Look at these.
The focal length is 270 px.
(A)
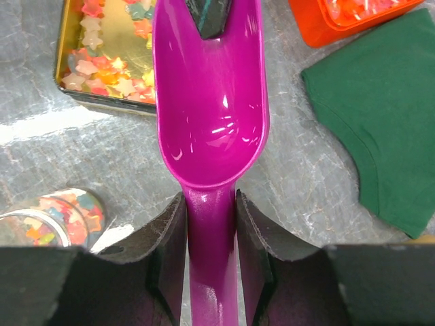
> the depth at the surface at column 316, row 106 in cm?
approximately 34.5 cm
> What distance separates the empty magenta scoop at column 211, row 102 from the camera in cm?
approximately 15.2 cm
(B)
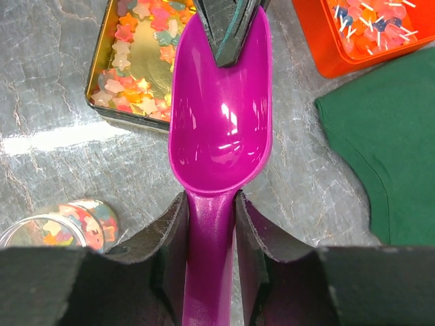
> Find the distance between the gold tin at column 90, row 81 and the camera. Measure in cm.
approximately 28.0 cm
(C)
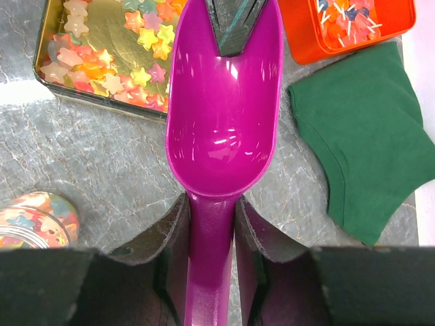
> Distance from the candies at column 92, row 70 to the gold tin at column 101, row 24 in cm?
approximately 5.3 cm
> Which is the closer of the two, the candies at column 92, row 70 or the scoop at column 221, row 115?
the scoop
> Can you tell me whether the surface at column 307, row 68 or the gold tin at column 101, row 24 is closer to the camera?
the gold tin at column 101, row 24
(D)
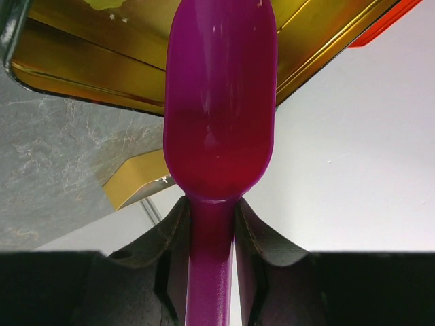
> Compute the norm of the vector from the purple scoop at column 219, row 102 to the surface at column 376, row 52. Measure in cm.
approximately 47.2 cm
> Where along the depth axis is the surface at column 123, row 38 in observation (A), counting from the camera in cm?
approximately 30.9 cm
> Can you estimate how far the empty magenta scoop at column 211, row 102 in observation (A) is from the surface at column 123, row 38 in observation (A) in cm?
approximately 22.0 cm
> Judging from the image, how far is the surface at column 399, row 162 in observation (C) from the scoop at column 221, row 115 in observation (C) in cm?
approximately 40.9 cm
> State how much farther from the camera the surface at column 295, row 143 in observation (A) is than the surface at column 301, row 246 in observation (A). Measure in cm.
approximately 28.6 cm
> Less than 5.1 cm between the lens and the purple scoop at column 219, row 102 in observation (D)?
no
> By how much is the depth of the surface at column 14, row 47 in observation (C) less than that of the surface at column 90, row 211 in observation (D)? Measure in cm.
34.8 cm
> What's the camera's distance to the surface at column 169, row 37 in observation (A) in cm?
approximately 14.5 cm
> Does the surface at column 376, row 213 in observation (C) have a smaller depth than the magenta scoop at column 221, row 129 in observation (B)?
no
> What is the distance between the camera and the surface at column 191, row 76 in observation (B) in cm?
approximately 16.4 cm
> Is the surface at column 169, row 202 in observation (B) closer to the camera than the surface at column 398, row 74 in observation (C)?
yes
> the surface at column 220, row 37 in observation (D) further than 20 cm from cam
no
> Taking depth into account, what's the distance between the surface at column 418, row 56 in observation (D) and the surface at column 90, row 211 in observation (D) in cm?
approximately 70.2 cm
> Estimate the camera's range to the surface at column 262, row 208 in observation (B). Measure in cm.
approximately 35.5 cm
